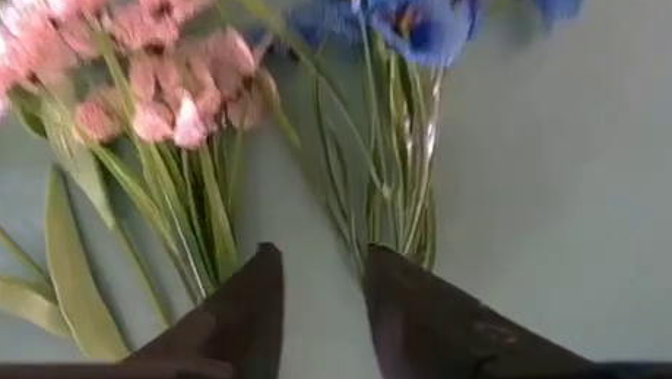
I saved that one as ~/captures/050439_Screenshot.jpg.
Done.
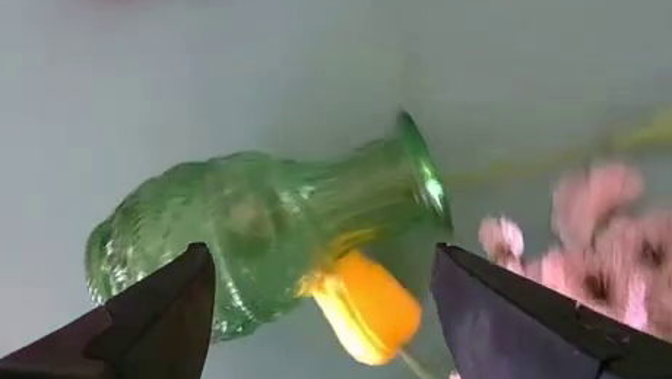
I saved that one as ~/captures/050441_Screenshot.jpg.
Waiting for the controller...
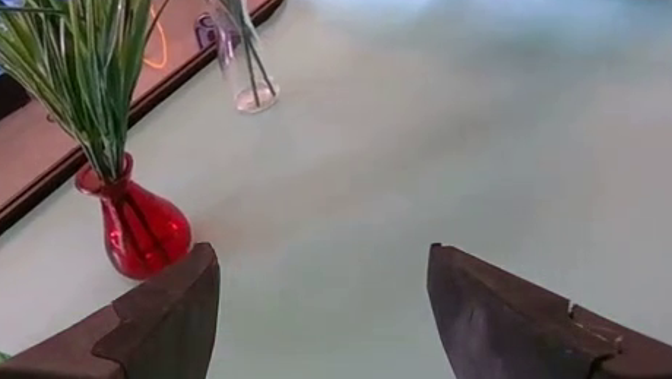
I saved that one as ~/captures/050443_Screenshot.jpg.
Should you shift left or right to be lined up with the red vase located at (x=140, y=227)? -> left
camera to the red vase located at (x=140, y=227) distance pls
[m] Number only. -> 0.359
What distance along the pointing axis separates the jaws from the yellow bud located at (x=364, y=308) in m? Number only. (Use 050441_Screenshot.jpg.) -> 0.055
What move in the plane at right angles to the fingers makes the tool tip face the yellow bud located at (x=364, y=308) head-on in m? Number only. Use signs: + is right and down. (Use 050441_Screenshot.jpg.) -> (0.020, 0.050)
